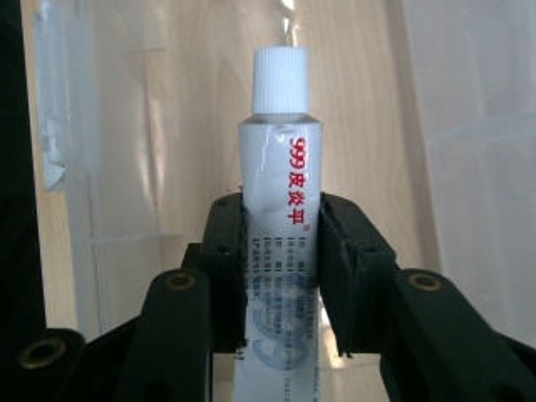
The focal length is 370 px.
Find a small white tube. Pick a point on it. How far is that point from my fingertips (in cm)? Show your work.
Where the fingertips would meet: pixel (279, 222), depth ~ 11.2 cm
Small white tube: pixel (278, 133), depth ~ 8.9 cm
Ahead = object depth - fingertip depth = 8.9 - 11.2 = -2.3 cm
Right of the fingertips ~ -0.2 cm
Down from the fingertips ~ -2.3 cm
Total distance = sqrt(ahead**2 + right**2 + down**2) = sqrt((-2.3)**2 + (-0.2)**2 + (-2.3)**2) = 3.3 cm
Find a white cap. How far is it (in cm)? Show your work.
Location: (278, 62)
Opposite edges: (279, 47), (279, 113)
Apparent size = 113 - 47 = 66 px
Physical size ~ 1.6 cm
Depth = focal length * physical size / apparent size = 370 * 1.6 / 66 = 9.0 cm
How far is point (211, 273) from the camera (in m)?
0.07
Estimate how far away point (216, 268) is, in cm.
7.5
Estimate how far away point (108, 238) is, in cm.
22.5
